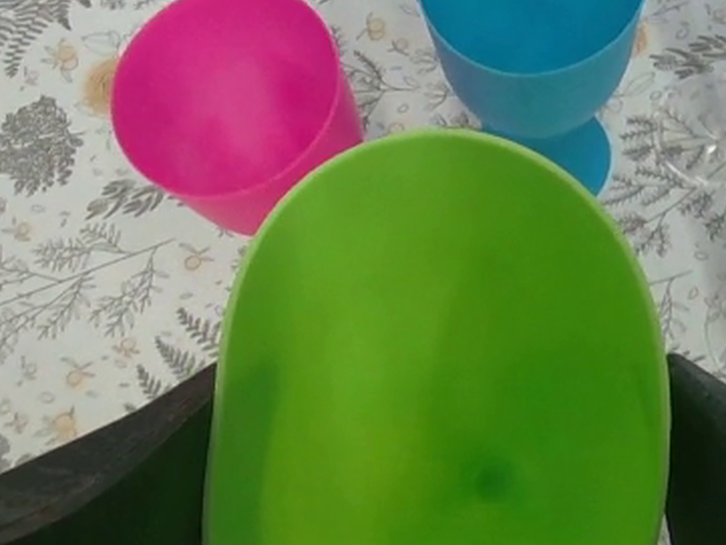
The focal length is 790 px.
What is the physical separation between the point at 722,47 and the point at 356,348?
0.366m

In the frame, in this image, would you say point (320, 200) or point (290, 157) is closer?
point (320, 200)

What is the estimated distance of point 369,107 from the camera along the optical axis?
1.494 feet

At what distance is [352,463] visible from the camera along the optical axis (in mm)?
146

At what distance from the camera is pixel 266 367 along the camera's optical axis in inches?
5.25

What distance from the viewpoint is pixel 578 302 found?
13.1 centimetres

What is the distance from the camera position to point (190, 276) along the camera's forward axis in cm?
45.0

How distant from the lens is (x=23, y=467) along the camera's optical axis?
0.098 meters

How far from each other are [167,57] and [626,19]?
0.560 feet

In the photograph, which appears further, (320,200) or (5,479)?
(320,200)

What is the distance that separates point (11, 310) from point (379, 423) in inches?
14.75

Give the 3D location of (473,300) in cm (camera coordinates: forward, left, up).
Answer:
(14.7, -2.1, -0.5)

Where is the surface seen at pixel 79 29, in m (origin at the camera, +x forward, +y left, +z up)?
(0.514, 0.175, 0.152)

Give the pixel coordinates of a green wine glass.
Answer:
[443, 429]

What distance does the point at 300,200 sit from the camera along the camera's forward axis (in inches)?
5.07

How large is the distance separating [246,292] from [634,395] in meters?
0.064

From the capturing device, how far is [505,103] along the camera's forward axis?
285mm
